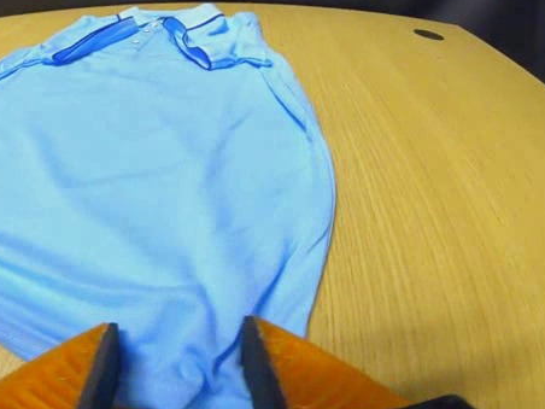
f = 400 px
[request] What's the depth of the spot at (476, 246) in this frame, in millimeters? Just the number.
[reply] 209
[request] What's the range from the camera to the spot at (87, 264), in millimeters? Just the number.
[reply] 167
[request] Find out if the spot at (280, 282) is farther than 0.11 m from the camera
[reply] Yep.
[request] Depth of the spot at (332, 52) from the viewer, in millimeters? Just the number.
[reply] 430
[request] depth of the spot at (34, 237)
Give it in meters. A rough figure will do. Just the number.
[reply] 0.17
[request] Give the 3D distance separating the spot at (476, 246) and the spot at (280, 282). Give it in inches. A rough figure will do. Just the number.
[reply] 5
